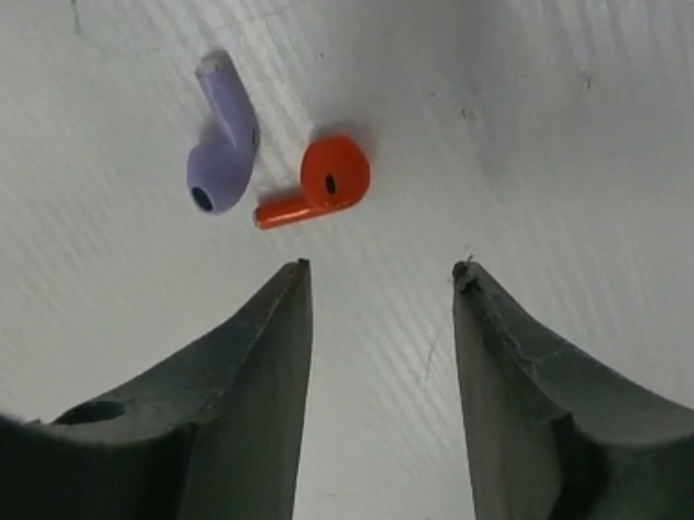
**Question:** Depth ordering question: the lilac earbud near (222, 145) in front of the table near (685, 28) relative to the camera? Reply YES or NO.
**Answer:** NO

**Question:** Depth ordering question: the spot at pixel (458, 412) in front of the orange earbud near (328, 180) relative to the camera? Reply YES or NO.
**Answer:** NO

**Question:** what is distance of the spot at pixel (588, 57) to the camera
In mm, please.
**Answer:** Roughly 140 mm.

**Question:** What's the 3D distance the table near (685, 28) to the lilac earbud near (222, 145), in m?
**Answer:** About 0.099 m.

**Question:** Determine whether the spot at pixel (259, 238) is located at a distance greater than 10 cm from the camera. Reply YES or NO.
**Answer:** YES

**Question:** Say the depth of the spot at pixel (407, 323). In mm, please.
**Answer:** Roughly 193 mm.

